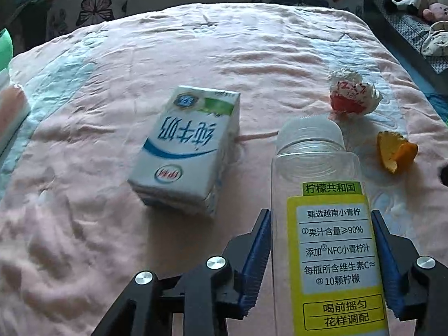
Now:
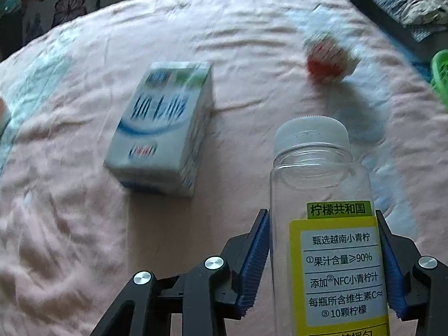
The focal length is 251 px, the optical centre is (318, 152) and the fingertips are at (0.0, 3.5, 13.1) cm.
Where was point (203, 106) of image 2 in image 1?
[229, 134]
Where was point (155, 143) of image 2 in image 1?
[181, 167]
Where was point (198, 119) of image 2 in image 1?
[224, 147]
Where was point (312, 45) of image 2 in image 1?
[337, 81]
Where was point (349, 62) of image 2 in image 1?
[372, 100]
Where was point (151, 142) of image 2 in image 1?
[177, 165]
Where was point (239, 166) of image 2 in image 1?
[261, 195]
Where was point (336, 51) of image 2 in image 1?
[360, 88]
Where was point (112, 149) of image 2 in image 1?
[137, 168]
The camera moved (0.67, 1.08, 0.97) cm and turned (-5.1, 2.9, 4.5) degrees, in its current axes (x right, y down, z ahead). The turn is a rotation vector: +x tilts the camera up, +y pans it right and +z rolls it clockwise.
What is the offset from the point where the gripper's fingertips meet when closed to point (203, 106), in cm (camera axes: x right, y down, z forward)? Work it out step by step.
Match in image 1: (229, 134)
Lens distortion: too large to triangulate
Depth: about 18.4 cm
Right of the camera: about -9.2 cm
Down from the camera: about -3.7 cm
Offset = (right, down, depth) - fingertips = (-9.2, -3.7, 18.4) - (0.0, 3.5, 13.1) = (-9.2, -7.2, 5.3) cm
Between the fingers? no
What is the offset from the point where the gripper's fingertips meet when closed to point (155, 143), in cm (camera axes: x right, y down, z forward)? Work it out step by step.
Match in image 1: (181, 167)
Lens distortion: too large to triangulate
Depth: about 14.2 cm
Right of the camera: about -10.8 cm
Down from the camera: about -0.6 cm
Offset = (right, down, depth) - fingertips = (-10.8, -0.6, 14.2) - (0.0, 3.5, 13.1) = (-10.8, -4.1, 1.1) cm
Between the fingers? no
